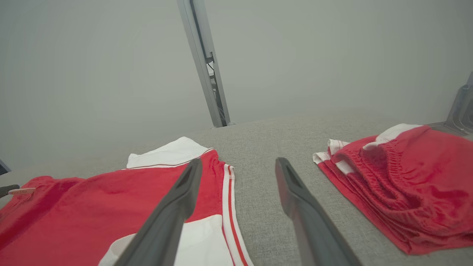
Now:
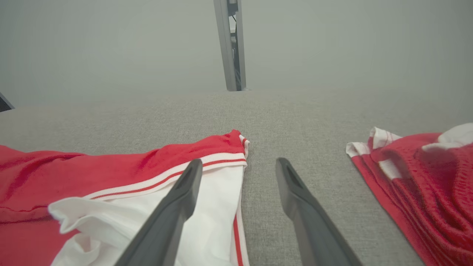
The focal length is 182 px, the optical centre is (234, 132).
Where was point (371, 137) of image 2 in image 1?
[328, 147]
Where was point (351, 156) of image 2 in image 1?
[317, 163]
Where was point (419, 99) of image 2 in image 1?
[369, 112]
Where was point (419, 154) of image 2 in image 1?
[362, 153]
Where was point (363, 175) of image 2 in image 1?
[328, 175]
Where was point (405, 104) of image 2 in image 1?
[357, 118]
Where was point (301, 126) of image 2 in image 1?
[278, 147]
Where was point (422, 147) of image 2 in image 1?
[363, 147]
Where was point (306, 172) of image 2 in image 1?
hidden
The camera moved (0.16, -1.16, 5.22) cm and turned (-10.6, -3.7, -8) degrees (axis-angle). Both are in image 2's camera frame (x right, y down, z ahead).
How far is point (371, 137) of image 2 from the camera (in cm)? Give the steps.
Match in image 1: (328, 147)
Lens distortion: small
Corrected for the turn = (328, 147) rotated by (10.6, 3.7, 8) degrees = (342, 127)
Parallax in x = 342 - 371 = -29 px
Pixels from centre = 342 - 234 = 108 px
Depth = (focal length × move right - pixels from centre × move ahead) / parallax = (182 × 0.16 - 108 × 5.22) / (-29) = (29.12 - 563.76) / (-29) = -534.64 / (-29) = 18.4 cm
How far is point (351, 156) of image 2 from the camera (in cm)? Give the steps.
Match in image 1: (317, 163)
Lens distortion: small
Corrected for the turn = (317, 163) rotated by (10.6, 3.7, 8) degrees = (327, 142)
Parallax in x = 327 - 351 = -24 px
Pixels from centre = 327 - 234 = 93 px
Depth = (focal length × move right - pixels from centre × move ahead) / parallax = (182 × 0.16 - 93 × 5.22) / (-24) = (29.12 - 485.46) / (-24) = -456.34 / (-24) = 19.0 cm
